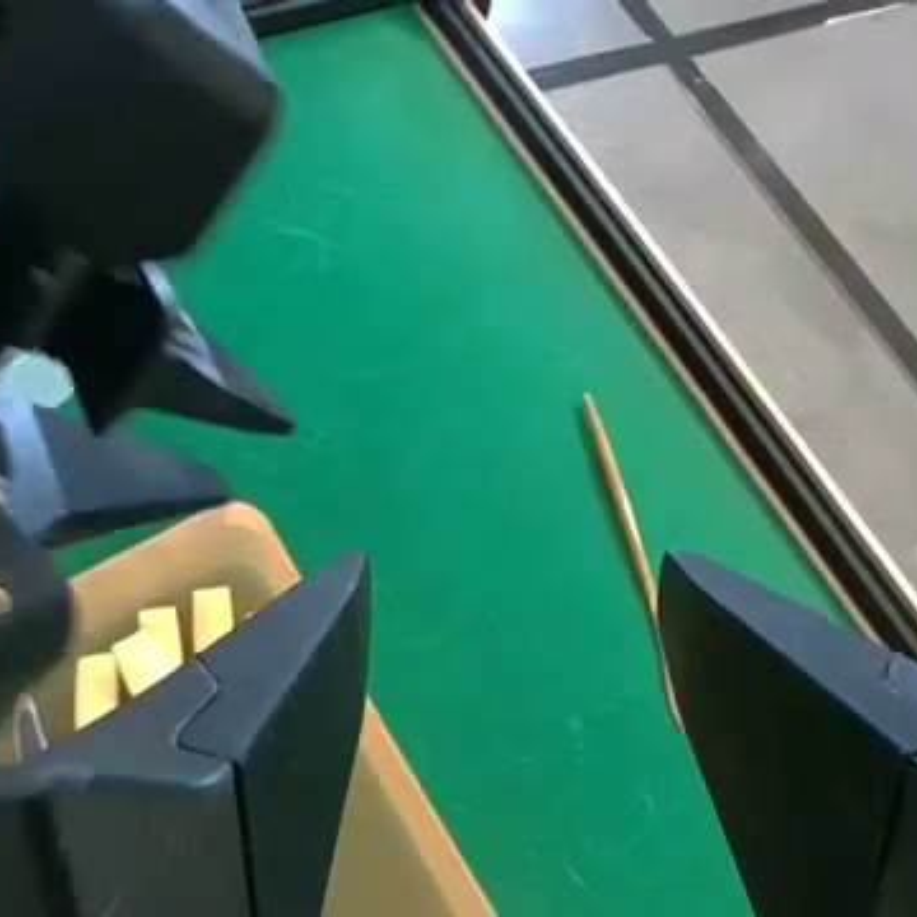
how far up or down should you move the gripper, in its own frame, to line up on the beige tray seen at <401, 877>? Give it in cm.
Move the gripper 26.5 cm down.
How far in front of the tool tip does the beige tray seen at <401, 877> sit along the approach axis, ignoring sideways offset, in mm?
Looks like 197 mm.
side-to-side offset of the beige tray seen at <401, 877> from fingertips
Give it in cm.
Looks like 4.0 cm left.
